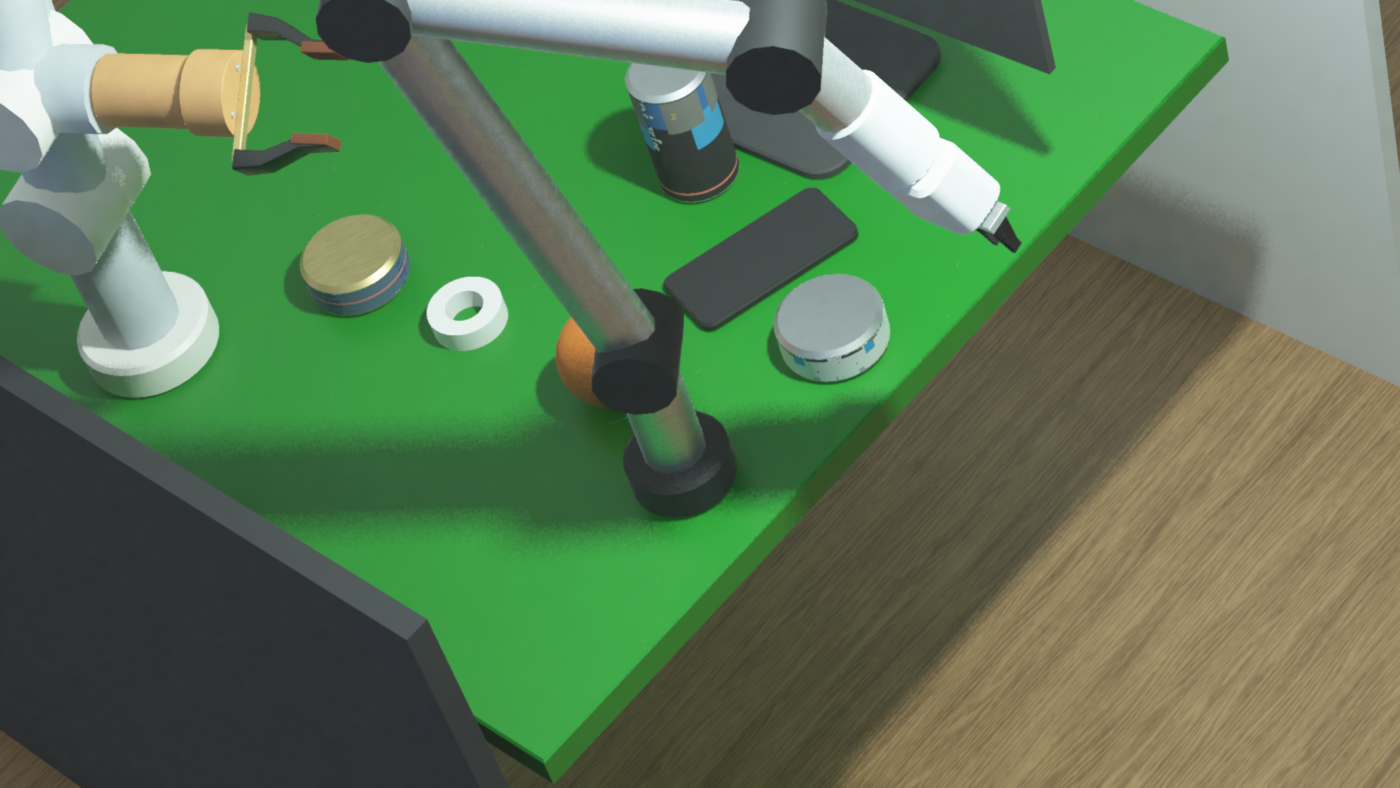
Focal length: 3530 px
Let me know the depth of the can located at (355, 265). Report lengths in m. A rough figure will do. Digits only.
2.8
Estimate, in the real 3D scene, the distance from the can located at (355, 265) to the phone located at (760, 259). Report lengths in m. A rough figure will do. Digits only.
0.3
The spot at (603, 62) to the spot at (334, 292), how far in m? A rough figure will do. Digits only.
0.3
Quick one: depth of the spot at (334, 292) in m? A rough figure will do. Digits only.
2.8
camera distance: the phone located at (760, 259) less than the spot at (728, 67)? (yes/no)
No
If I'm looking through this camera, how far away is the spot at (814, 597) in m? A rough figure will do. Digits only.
3.3
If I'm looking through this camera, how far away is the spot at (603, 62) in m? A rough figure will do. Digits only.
3.0
